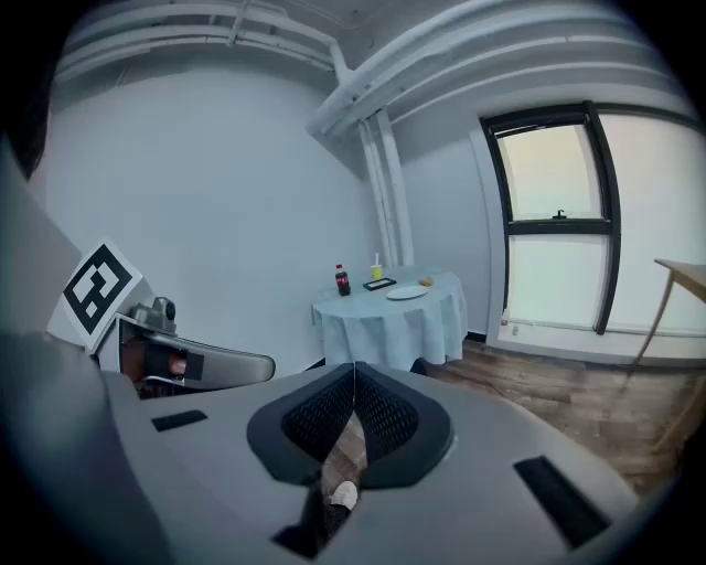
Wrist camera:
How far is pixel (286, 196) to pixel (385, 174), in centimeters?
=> 76.0 cm
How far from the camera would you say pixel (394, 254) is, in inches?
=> 51.2 in
